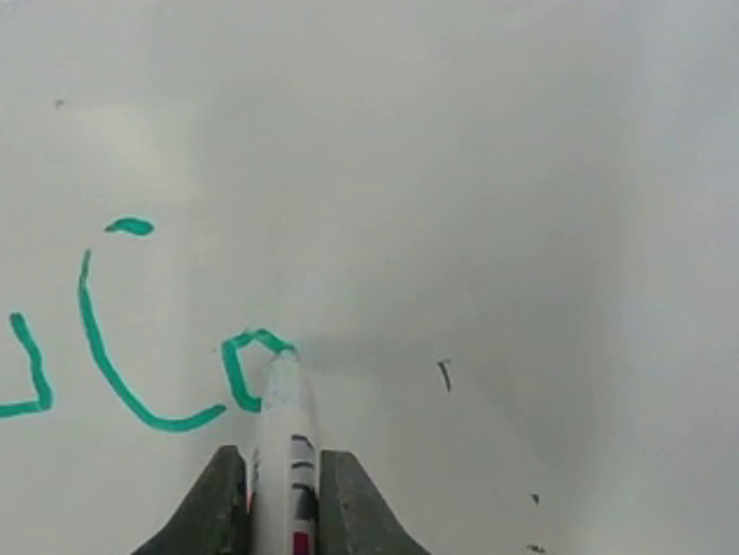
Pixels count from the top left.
| the surface at (343, 201)–the surface at (73, 409) distance | 7.3 cm |
| the surface at (409, 138) distance from lens | 18.4 cm |
| the surface at (705, 474) depth (from camera) | 21.3 cm |
